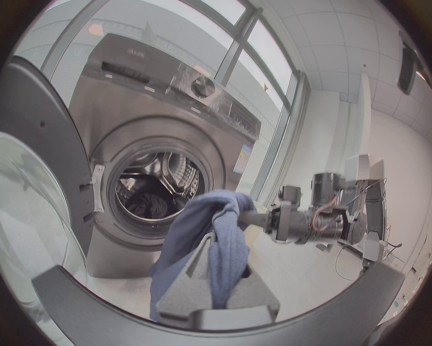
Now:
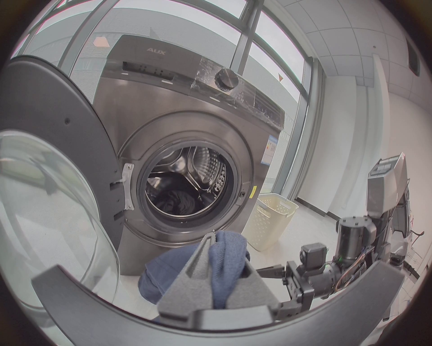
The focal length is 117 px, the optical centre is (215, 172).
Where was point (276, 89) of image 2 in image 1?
[261, 97]
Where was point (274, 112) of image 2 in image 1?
[250, 122]
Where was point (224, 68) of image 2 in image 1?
[202, 76]
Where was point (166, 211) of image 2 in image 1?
[138, 214]
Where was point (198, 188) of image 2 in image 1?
[173, 192]
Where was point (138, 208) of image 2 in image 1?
[107, 210]
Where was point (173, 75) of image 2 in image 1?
[150, 79]
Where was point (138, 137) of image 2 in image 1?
[111, 139]
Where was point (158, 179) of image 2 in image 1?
[133, 180]
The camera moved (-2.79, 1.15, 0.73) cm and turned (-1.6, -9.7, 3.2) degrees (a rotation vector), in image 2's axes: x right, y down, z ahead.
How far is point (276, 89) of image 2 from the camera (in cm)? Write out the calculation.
Same point in image 1: (261, 97)
Lens distortion: too large to triangulate
Depth by eye ≈ 130.0 cm
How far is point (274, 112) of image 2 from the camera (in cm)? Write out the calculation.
Same point in image 1: (250, 122)
Lens distortion: too large to triangulate
Depth by eye ≈ 36.5 cm
